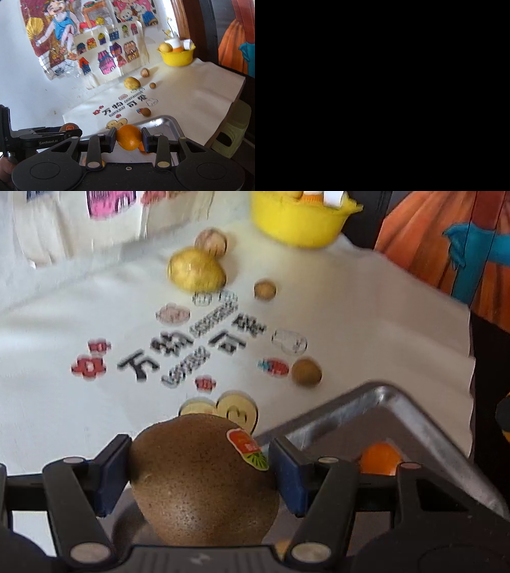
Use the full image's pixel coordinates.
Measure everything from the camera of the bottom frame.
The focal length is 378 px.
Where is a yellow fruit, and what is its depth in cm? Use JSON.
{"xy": [196, 270], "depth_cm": 43.3}
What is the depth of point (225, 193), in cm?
63.8
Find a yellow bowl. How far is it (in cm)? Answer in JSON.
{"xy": [301, 222], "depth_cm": 58.1}
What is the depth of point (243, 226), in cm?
67.7
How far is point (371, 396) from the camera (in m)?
0.32
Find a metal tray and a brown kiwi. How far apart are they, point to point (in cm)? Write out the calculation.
Metal tray: pixel (390, 407), depth ≈ 32.6 cm
Brown kiwi: pixel (203, 483), depth ≈ 12.0 cm
Difference across the image ≈ 18.1 cm
Depth difference = 32.6 - 12.0 = 20.6 cm
Total distance = sqrt(difference across the image^2 + depth difference^2) = sqrt(18.1^2 + 20.6^2) = 27.4 cm
